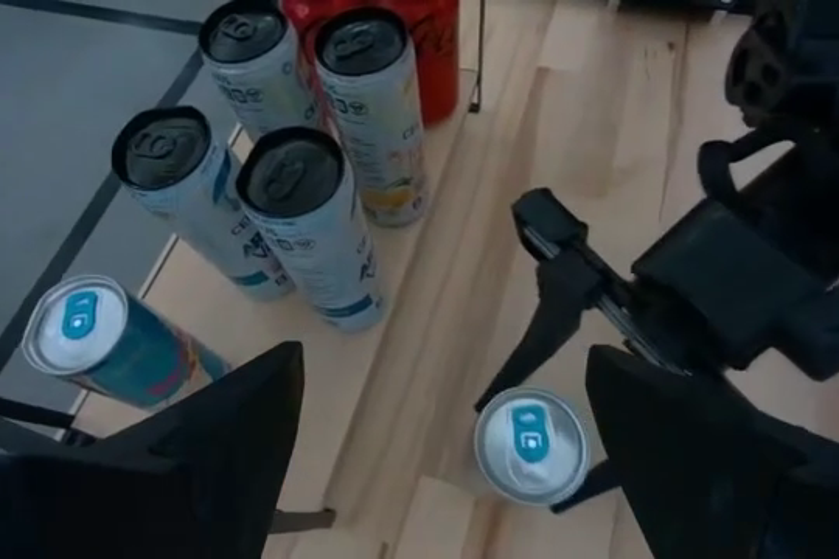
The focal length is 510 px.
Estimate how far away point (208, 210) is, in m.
0.273
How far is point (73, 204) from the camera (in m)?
1.710
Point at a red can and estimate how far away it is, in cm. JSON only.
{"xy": [435, 61], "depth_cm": 38.3}
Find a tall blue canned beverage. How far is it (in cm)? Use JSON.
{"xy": [173, 163], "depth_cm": 25.5}
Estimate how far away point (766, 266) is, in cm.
16.0
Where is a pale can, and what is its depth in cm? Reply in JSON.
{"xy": [249, 41], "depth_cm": 29.2}
